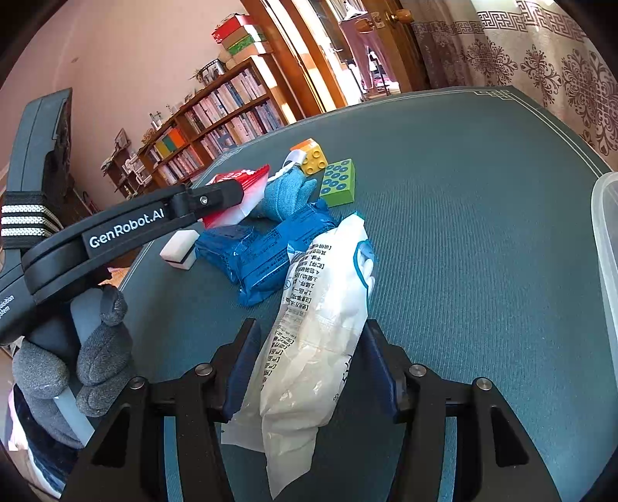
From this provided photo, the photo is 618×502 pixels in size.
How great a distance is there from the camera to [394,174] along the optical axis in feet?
0.687

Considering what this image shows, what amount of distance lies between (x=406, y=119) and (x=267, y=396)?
369 mm

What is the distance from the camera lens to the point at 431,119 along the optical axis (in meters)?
0.258

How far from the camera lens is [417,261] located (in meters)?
0.140

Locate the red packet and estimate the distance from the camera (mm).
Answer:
(255, 182), 157 mm

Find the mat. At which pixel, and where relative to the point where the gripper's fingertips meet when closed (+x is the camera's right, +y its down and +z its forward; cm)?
[483,239], offset (11.3, -5.1, -0.4)

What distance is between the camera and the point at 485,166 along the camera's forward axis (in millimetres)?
163

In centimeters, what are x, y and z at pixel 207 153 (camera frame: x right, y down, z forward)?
(-79.7, -85.0, 160.6)

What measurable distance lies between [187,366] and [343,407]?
5.24 inches

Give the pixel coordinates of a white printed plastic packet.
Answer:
(317, 340)

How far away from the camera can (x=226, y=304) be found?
0.192 meters

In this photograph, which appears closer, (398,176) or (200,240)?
(398,176)

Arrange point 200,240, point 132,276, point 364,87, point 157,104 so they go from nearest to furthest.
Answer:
point 200,240 < point 132,276 < point 157,104 < point 364,87

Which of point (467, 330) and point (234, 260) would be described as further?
point (234, 260)

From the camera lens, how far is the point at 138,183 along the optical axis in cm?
203.2

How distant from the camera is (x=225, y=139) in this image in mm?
1474

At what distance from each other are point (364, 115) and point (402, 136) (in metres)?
0.144

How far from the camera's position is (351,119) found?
36.4cm

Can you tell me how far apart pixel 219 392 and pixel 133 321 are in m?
0.283

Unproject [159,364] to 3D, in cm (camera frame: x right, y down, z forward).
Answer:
(-14.3, 9.8, 17.9)
